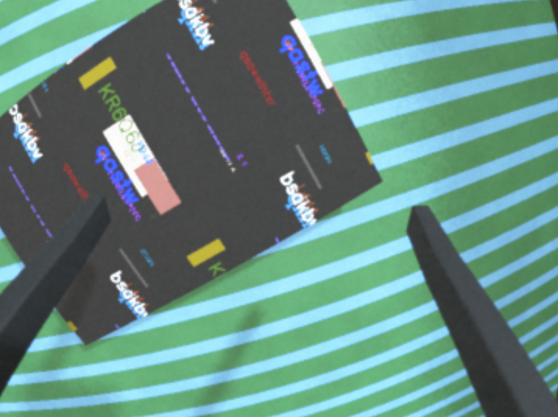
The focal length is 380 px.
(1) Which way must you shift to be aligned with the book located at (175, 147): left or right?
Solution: Left.
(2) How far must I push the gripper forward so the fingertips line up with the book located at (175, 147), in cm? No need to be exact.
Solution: 6 centimeters.
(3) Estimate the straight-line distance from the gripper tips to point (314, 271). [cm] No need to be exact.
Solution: Distance is 11 centimeters.
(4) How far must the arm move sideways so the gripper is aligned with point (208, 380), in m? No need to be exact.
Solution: From here, 0.04 meters left.
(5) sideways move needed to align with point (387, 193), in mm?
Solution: Around 70 millimeters right.
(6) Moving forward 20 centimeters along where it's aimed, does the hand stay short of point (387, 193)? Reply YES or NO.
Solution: NO
